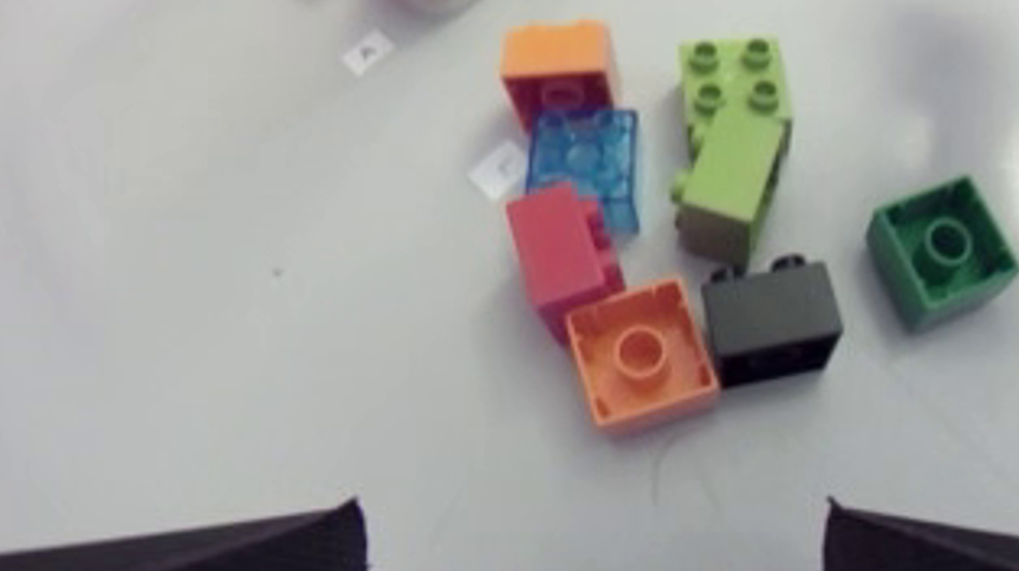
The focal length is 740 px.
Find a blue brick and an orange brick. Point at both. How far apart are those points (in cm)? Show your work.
Blue brick: pixel (582, 144), depth: about 20.8 cm
Orange brick: pixel (553, 53), depth: about 20.5 cm
Gap in the image plane: about 2.9 cm
Depth gap = 20.8 - 20.5 = 0.3 cm
Distance = sqrt(gap in the image plane^2 + depth gap^2) = sqrt(2.9^2 + 0.3^2) = 2.9 cm
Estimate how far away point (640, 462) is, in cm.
19.6
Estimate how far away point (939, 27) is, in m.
0.224
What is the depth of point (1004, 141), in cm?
20.7
